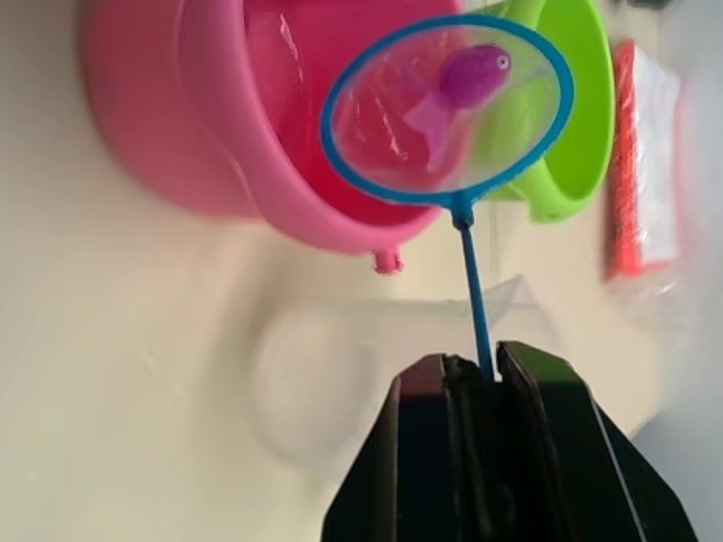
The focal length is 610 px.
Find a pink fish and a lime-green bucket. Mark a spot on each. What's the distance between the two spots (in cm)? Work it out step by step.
Pink fish: pixel (476, 70), depth ≈ 17.8 cm
Lime-green bucket: pixel (549, 0), depth ≈ 28.5 cm
Difference across the image ≈ 8.8 cm
Depth difference = 28.5 - 17.8 = 10.7 cm
Distance = √(difference across the image² + depth difference²) = √(8.8² + 10.7²) = 13.9 cm
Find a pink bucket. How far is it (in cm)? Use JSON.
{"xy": [216, 50], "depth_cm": 15.2}
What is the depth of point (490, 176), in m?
0.170
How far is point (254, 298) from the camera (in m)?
0.255
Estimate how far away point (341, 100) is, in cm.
17.6
